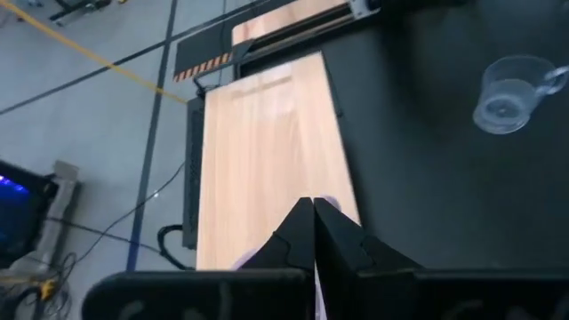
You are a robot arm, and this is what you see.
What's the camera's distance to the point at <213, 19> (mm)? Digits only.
2461
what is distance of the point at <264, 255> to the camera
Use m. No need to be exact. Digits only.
0.06
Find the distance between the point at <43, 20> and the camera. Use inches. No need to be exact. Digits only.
157
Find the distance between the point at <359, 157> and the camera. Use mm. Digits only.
485
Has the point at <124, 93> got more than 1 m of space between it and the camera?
yes
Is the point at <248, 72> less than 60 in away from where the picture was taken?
yes
